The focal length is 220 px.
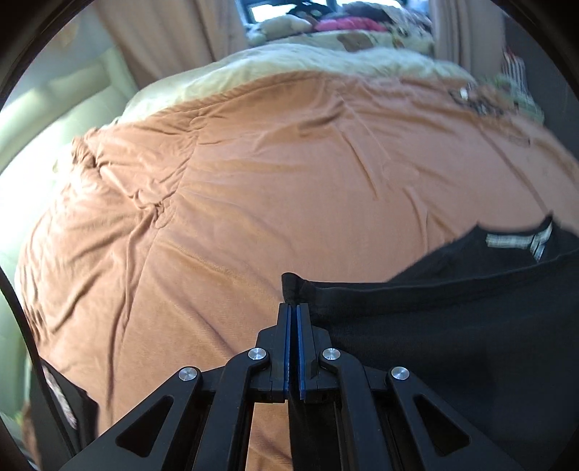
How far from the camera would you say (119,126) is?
464 millimetres

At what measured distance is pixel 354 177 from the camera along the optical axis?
27.9 centimetres

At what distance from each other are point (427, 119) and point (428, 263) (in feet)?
1.202

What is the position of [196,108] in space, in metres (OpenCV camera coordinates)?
(-0.268, -0.405, 0.495)

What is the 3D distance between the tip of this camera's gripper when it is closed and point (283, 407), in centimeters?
8.6

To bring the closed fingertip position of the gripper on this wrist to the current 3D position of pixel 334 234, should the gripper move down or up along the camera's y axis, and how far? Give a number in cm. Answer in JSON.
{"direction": "up", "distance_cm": 5.2}

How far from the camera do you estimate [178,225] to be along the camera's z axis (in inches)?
11.80

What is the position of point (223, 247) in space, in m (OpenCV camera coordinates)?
(-0.079, -0.004, 0.253)

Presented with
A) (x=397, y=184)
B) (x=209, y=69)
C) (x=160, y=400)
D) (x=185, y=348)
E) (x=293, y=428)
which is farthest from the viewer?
(x=209, y=69)

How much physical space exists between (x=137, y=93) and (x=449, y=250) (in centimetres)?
126.5

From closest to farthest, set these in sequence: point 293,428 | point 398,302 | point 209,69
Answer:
1. point 293,428
2. point 398,302
3. point 209,69

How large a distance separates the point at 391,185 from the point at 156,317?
0.330 m

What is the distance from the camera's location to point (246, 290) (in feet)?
0.692

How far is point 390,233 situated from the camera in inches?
8.54

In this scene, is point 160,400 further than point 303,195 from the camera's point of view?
No

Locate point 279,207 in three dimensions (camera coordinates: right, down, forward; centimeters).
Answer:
(-1.4, -5.5, 27.5)

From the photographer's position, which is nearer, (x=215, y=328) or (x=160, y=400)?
(x=160, y=400)

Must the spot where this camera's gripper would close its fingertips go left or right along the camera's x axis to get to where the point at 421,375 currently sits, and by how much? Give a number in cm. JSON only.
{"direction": "right", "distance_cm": 9.1}

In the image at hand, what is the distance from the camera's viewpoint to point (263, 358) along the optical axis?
0.073 metres

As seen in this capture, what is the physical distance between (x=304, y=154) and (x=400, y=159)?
0.154m

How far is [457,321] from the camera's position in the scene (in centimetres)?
13.1

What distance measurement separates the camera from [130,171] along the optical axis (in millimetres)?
419

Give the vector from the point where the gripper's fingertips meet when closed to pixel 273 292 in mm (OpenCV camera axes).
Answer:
(-16, 4, 73)

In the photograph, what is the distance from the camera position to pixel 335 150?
328 mm

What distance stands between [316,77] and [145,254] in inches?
23.34

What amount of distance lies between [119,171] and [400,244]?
61.1 cm

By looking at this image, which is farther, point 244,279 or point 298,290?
point 244,279
